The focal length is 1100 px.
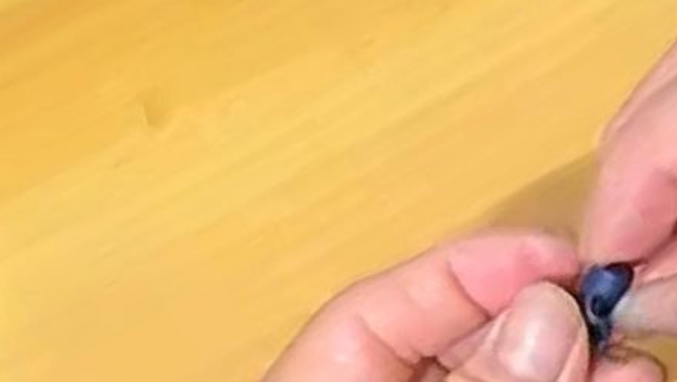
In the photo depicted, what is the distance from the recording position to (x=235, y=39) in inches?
12.53

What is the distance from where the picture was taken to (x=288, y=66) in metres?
0.313

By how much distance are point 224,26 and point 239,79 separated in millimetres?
19

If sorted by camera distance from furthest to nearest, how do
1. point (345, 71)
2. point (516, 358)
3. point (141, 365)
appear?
point (345, 71)
point (141, 365)
point (516, 358)

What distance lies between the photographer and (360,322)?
198mm

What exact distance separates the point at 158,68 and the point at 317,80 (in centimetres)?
4.5

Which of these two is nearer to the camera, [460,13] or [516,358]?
[516,358]

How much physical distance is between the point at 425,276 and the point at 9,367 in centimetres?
13.0

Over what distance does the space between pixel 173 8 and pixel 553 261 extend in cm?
17.0

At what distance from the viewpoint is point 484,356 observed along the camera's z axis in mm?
193

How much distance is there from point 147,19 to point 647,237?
0.621 ft

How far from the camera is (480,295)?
7.82 inches

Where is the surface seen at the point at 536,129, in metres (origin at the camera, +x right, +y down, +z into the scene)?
(0.054, -0.017, 0.298)

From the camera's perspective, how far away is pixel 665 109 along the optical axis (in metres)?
0.169

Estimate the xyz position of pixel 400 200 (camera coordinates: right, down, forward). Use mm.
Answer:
(17, 2, 292)

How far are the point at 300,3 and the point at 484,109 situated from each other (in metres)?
0.064

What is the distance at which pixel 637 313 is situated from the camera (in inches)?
7.18

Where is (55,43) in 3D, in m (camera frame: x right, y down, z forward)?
(-0.080, -0.042, 0.323)

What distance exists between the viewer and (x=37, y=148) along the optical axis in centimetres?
30.4

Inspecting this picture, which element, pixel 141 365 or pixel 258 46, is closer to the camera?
pixel 141 365

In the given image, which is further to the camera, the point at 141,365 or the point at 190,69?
the point at 190,69

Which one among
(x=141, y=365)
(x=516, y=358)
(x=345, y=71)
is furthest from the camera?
(x=345, y=71)

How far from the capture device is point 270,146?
0.985ft
